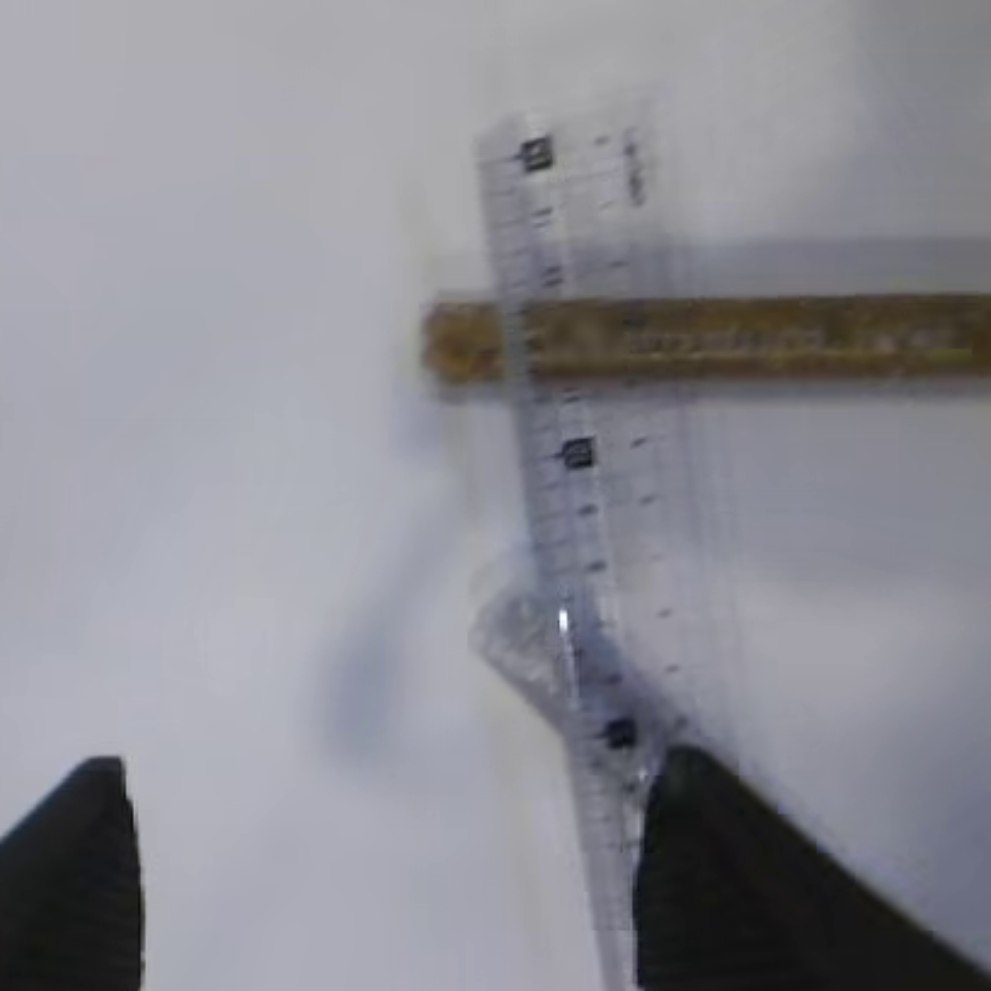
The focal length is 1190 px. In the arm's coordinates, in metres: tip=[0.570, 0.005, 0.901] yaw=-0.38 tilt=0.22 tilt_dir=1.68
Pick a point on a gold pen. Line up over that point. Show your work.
Gold pen: pixel (754, 340)
Spot straight below the gripper: (433, 543)
Gap right in the image ≈ 0.055 m
Gap up in the image ≈ 0.038 m
Image right, in the arm's axes = (cos(yaw), sin(yaw)) = (cos(-0.38), sin(-0.38)) = (0.929, -0.371)
Image up, in the arm's axes = (-sin(yaw), cos(yaw)) = (0.371, 0.929)
Move = gap right × image right + gap up × image up = 0.055 × (0.929, -0.371) + 0.038 × (0.371, 0.929) = (0.065, 0.015) m
New position = tip + move = (0.570, 0.005) + (0.065, 0.015) = (0.635, 0.020) m
Length of the move = √(0.065² + 0.015²) = 0.067 m
Lined up already (within 0.02 m)? 0.067 ≥ 0.02, so no
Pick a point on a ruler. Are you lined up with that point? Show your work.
Ruler: pixel (585, 485)
Spot straight below the gripper: (433, 543)
Gap right in the image ≈ 0.027 m
Gap up in the image ≈ 0.012 m
Image right, in the arm's axes = (cos(yaw), sin(yaw)) = (cos(-0.38), sin(-0.38)) = (0.929, -0.371)
Image up, in the arm's axes = (-sin(yaw), cos(yaw)) = (0.371, 0.929)
Move = gap right × image right + gap up × image up = 0.027 × (0.929, -0.371) + 0.012 × (0.371, 0.929) = (0.030, 0.001) m
New position = tip + move = (0.570, 0.005) + (0.030, 0.001) = (0.600, 0.006) m
Length of the move = √(0.030² + 0.001²) = 0.030 m
Lined up (within 0.02 m)? 0.030 ≥ 0.02, so no
